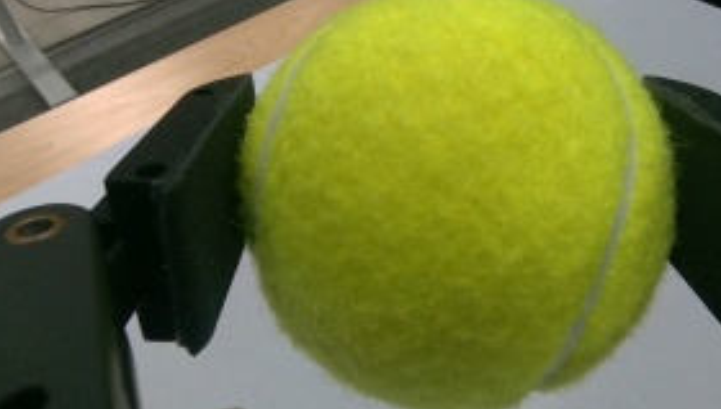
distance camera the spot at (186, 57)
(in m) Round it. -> 0.51 m
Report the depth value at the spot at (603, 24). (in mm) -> 475 mm
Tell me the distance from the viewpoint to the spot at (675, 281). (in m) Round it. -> 0.30 m
